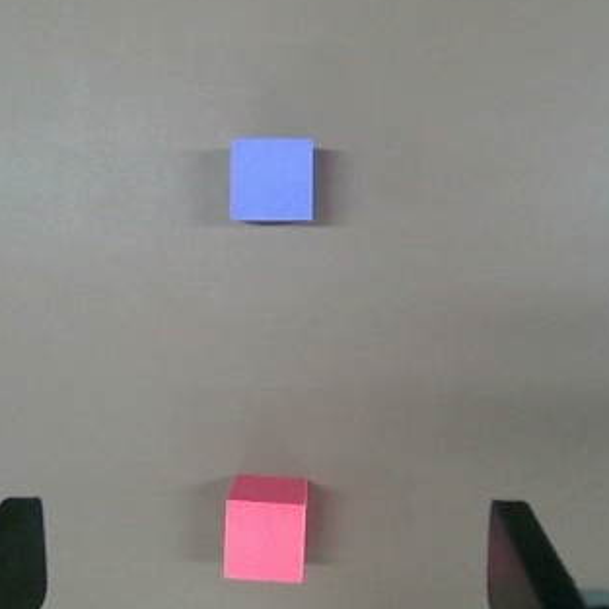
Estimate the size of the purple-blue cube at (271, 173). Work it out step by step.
Actual span ~ 6.0 cm
Edges: (271, 139), (271, 220)
Apparent span = 220 - 139 = 81 px
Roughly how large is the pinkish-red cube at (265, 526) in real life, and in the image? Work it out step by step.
Actual span ~ 7.7 cm
Edges: (263, 581), (268, 478)
Apparent span = sqrt((268 - 263)**2 + (581 - 478)**2) = 103 px
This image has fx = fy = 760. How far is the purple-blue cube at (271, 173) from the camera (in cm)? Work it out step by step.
Distance = focal length * actual span / apparent span = 760 * 6.0 / 81 = 56.3 cm
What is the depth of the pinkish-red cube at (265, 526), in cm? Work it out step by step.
Distance = focal length * actual span / apparent span = 760 * 7.7 / 103 = 56.8 cm
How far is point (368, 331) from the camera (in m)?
0.620
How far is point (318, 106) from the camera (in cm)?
61.5
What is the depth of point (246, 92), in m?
0.614
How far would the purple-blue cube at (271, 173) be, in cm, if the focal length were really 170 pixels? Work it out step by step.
Distance = focal length * actual span / apparent span = 170 * 6.0 / 81 = 12.6 cm
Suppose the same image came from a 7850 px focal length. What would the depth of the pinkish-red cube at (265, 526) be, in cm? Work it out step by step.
Distance = focal length * actual span / apparent span = 7850 * 7.7 / 103 = 586.8 cm
